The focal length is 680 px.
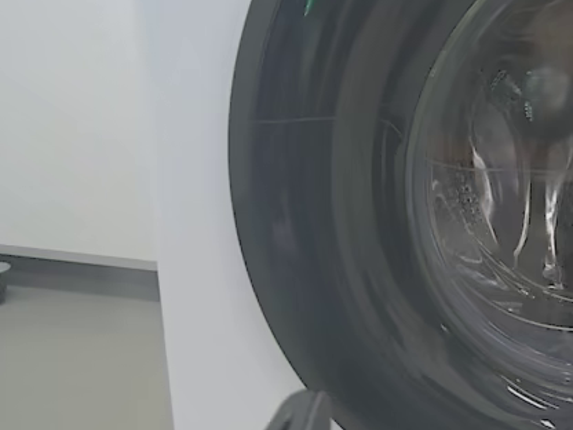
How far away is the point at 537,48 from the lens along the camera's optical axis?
40.7cm

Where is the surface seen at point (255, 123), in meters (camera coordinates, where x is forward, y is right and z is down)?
(0.382, -0.014, -0.046)

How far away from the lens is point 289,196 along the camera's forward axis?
0.395 m

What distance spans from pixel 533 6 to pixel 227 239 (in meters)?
0.226

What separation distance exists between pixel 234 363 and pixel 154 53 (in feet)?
0.641

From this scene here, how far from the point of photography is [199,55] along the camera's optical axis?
403 millimetres

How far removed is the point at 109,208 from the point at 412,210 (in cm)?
82.4

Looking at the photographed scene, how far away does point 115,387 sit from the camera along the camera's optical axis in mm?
997

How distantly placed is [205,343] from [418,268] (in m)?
0.149

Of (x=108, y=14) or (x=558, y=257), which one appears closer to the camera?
(x=558, y=257)

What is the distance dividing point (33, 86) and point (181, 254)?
774 millimetres

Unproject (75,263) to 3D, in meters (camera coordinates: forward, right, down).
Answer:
(1.332, -0.371, 0.098)

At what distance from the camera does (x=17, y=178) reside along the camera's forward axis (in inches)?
46.85

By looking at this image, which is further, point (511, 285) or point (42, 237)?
point (42, 237)

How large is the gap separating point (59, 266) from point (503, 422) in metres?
1.061

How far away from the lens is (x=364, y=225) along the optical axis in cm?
41.3

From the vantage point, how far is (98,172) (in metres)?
1.158

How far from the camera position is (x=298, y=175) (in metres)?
0.393

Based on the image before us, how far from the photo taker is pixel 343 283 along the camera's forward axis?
41.2 cm

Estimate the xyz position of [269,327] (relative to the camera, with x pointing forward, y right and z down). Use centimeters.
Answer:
(41.8, -1.0, 6.9)

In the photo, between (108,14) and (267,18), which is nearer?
(267,18)
